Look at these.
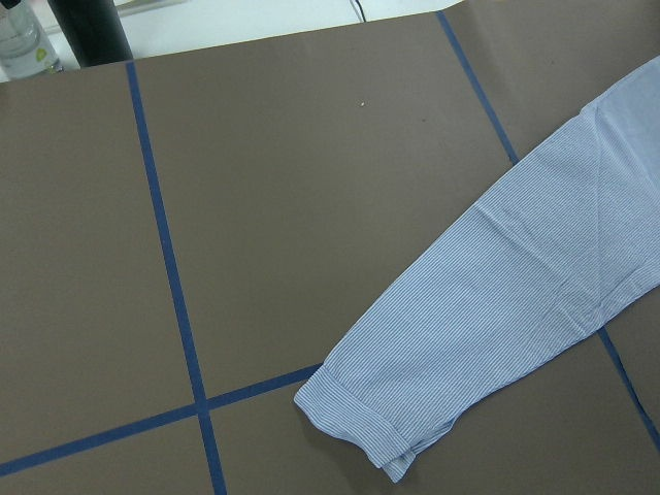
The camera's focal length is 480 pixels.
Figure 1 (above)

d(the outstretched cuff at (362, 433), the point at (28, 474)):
27.9 cm
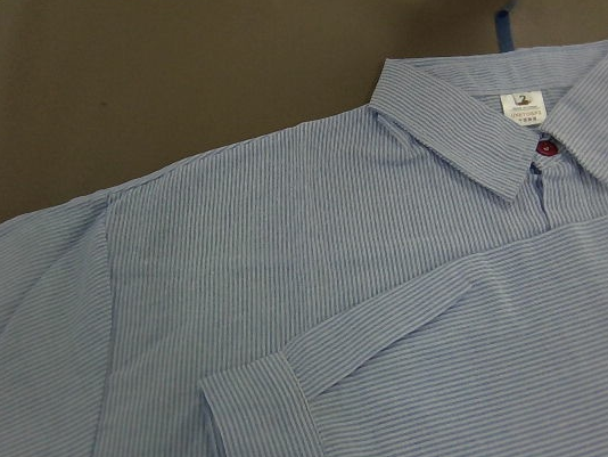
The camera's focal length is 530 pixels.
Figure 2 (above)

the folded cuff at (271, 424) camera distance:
25.4 cm
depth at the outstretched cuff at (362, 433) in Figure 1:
42.1 cm
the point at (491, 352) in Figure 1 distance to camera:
47.3 cm
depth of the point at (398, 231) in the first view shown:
51.1 cm
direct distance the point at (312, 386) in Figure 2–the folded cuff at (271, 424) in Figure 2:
2.7 cm
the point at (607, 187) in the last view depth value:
30.6 cm
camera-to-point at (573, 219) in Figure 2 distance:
29.6 cm
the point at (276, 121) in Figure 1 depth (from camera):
54.7 cm
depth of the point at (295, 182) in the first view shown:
52.0 cm
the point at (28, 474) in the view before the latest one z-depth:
39.2 cm
